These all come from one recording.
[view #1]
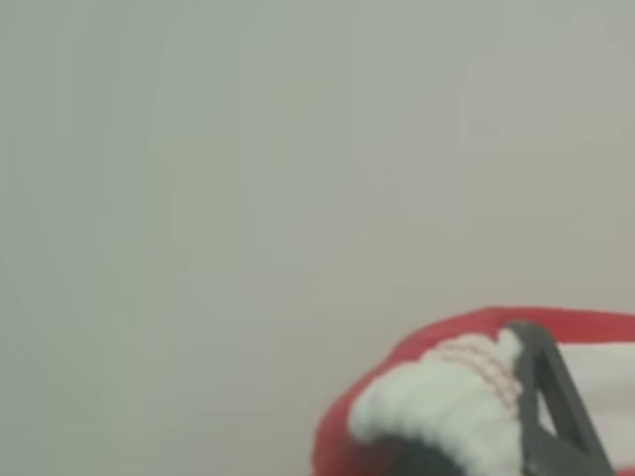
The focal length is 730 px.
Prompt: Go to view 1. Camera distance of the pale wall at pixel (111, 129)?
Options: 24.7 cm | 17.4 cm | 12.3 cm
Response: 24.7 cm

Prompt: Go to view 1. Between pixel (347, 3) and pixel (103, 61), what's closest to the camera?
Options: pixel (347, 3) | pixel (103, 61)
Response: pixel (103, 61)

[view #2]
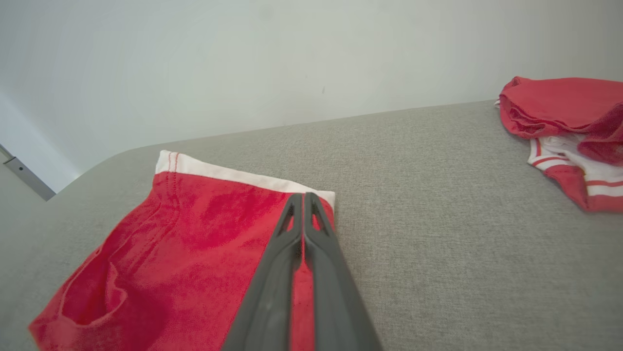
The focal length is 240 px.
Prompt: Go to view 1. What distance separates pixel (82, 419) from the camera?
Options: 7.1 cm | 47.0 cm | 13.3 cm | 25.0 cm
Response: 25.0 cm

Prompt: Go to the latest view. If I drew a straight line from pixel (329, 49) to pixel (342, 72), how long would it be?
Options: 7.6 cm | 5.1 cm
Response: 5.1 cm

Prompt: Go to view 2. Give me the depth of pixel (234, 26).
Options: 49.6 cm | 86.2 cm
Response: 49.6 cm

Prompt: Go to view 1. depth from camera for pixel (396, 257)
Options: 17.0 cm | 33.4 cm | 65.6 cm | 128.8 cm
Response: 33.4 cm

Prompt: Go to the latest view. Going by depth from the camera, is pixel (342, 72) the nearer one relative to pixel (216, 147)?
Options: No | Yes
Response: No

